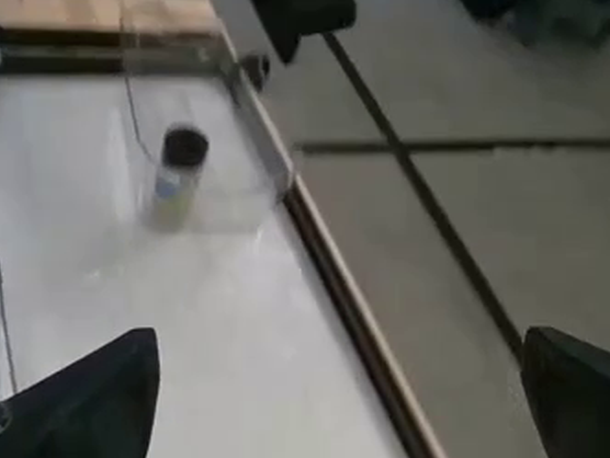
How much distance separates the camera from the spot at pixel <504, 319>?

around 1904 mm

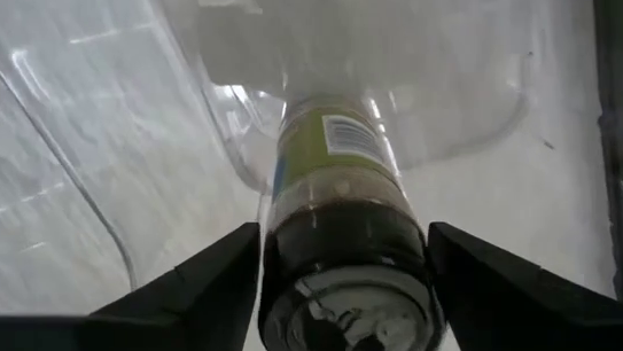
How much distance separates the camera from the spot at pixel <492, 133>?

around 181 mm

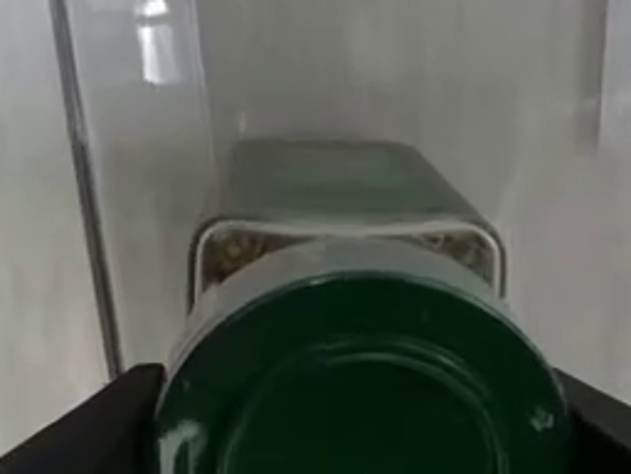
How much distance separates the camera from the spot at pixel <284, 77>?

around 185 mm

